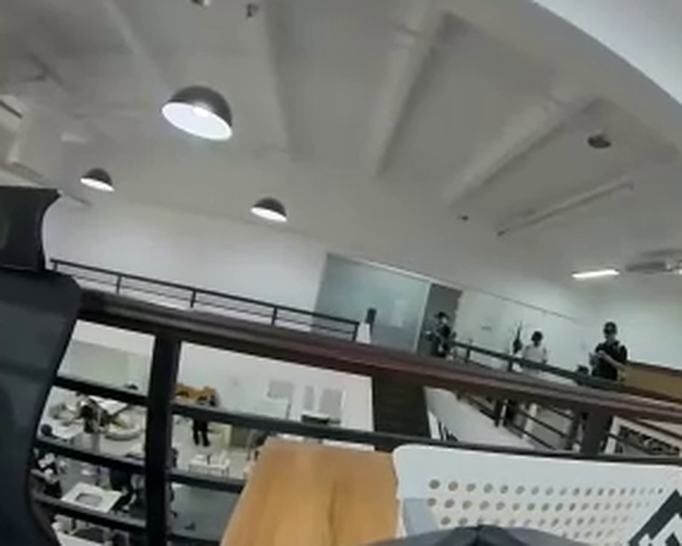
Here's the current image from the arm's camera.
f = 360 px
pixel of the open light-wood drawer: no open light-wood drawer in this image
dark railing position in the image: [194, 325]
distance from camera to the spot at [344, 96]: 466 centimetres
